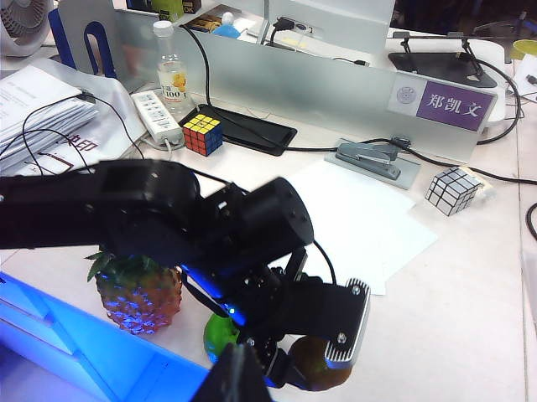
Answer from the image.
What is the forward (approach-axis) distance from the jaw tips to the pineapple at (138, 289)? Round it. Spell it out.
twenty-seven centimetres
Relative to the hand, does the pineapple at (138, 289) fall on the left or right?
left
